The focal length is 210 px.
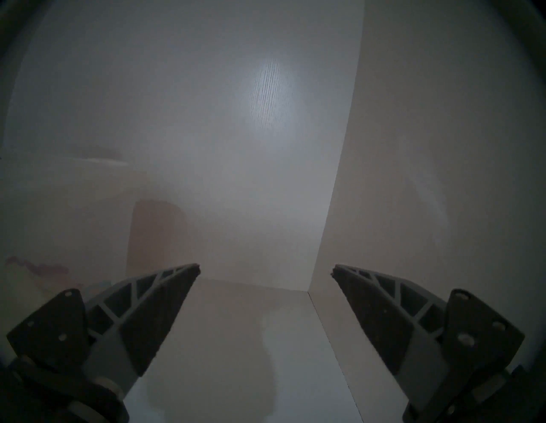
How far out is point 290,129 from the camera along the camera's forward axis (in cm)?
43.3

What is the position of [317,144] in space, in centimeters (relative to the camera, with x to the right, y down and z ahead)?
(10.4, -13.8, 44.1)

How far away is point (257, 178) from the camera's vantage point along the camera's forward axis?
44.9cm

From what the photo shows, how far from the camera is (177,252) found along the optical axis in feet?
1.545

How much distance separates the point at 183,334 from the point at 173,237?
8.91 inches

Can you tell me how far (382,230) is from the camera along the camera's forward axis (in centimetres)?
26.6

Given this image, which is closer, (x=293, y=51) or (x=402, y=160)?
(x=402, y=160)

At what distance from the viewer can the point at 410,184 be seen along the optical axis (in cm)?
22.6

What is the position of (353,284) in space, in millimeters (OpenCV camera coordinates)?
(39, 35, 93)

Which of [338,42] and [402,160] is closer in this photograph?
[402,160]

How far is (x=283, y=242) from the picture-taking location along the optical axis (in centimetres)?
48.0

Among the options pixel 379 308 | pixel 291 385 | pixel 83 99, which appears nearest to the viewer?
pixel 379 308

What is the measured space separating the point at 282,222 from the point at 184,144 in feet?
0.887

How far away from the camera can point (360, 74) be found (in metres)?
0.393

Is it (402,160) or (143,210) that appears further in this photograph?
(143,210)

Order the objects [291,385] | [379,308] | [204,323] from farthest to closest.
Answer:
[204,323]
[291,385]
[379,308]

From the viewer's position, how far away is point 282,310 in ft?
1.377

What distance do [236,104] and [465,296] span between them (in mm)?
458

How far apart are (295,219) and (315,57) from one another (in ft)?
1.165

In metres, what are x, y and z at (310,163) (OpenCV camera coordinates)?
(0.088, -0.098, 0.448)

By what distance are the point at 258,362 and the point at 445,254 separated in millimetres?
273

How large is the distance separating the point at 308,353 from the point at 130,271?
1.411 ft

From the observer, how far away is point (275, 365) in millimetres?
274
